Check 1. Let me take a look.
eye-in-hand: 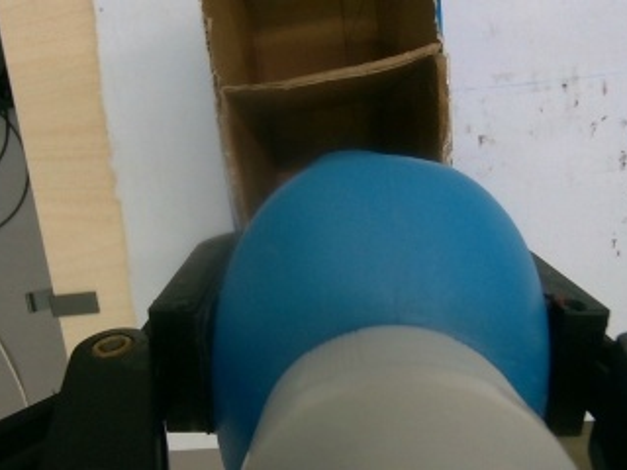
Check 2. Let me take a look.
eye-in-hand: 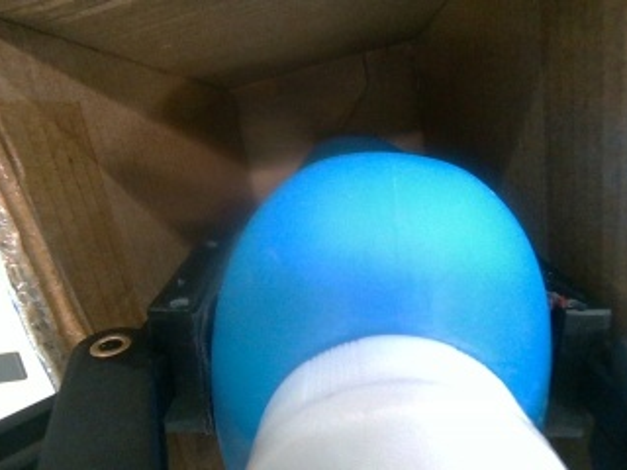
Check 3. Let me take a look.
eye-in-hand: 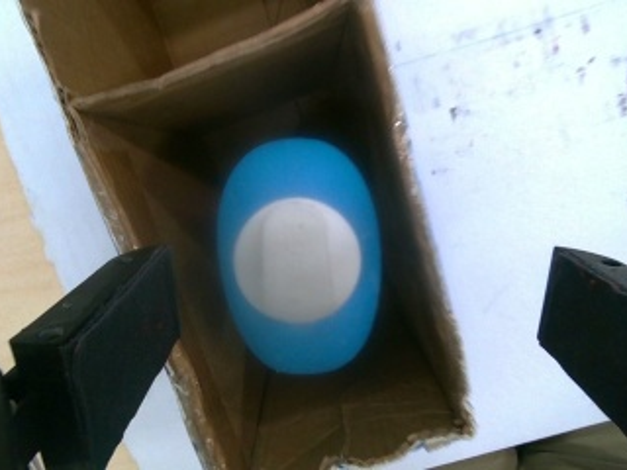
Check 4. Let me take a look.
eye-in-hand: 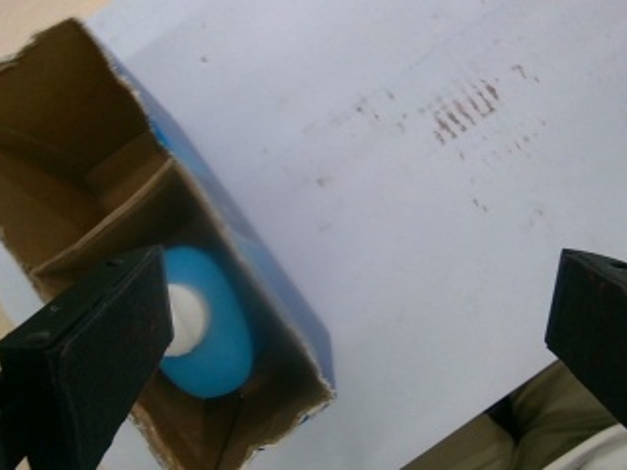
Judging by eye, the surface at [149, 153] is 37.9 centimetres from the camera.
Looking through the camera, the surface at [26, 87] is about 26.6 centimetres away.
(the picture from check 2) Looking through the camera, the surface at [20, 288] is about 7.1 centimetres away.
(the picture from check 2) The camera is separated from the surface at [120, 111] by 10.8 centimetres.
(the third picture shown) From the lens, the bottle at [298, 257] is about 11.6 centimetres away.
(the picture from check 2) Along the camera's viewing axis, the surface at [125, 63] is 11.5 centimetres out.
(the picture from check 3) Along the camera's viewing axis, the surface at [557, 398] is 32.0 centimetres out.
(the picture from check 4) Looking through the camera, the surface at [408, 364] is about 38.3 centimetres away.
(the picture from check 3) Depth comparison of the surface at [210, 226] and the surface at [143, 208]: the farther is the surface at [210, 226].
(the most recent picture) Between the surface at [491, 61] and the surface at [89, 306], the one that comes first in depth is the surface at [89, 306].
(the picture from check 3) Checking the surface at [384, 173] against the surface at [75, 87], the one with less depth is the surface at [75, 87].
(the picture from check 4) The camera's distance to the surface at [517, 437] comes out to 49.9 centimetres.
